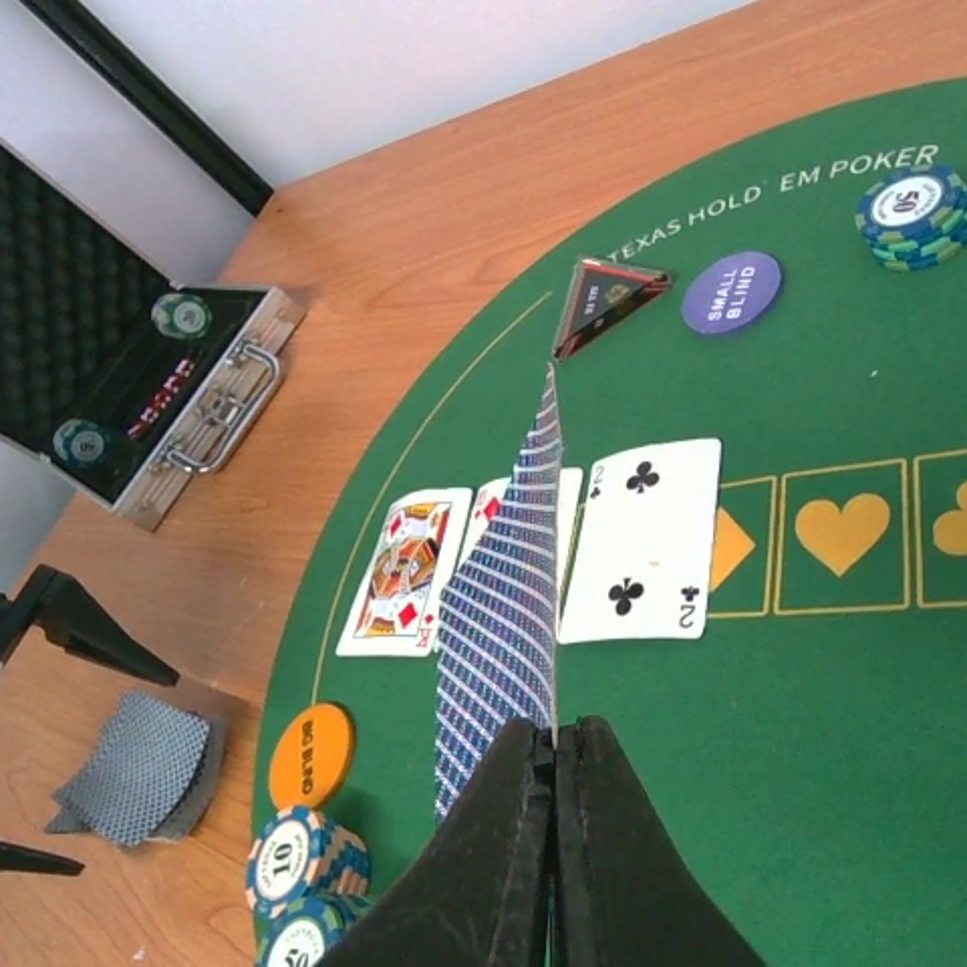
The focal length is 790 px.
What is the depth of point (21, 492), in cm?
72.7
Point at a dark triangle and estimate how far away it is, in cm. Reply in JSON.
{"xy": [603, 303], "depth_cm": 39.6}
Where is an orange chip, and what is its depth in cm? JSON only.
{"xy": [309, 754], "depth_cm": 34.9}
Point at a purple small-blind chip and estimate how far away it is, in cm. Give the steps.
Pixel: (732, 291)
Endpoints: (695, 329), (769, 255)
Size in pixels = √((769 − 695)² + (329 − 255)²) = 105 px
Actual size ≈ 4.7 cm
Distance = focal length × actual size ÷ size in pixels = 790 × 4.7 ÷ 105 = 35.4 cm
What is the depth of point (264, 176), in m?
0.86
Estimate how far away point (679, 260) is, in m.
0.39
